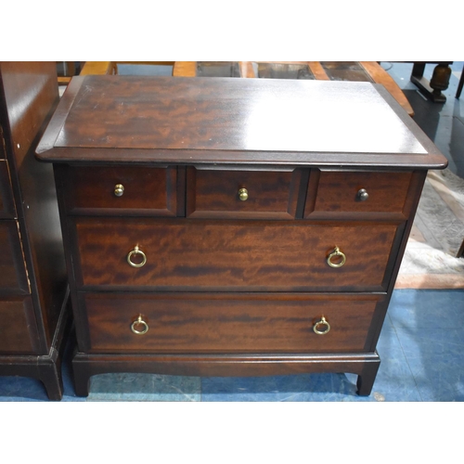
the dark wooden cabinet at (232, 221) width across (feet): 2.5
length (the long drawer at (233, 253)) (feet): 2.3
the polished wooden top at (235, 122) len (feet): 2.6
